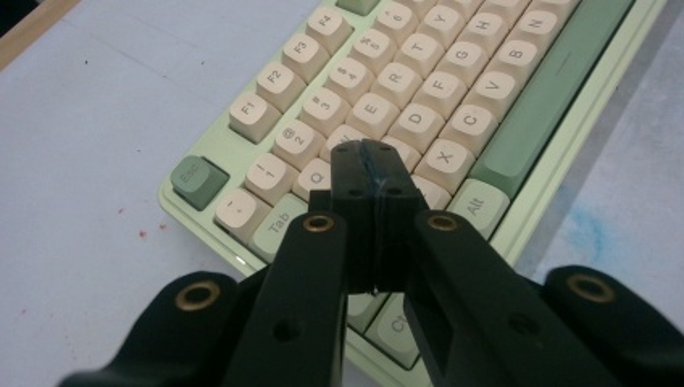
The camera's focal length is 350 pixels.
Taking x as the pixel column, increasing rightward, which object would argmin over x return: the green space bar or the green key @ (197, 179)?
the green key
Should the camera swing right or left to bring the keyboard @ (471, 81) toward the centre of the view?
right
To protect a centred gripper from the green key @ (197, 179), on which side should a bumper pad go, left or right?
left
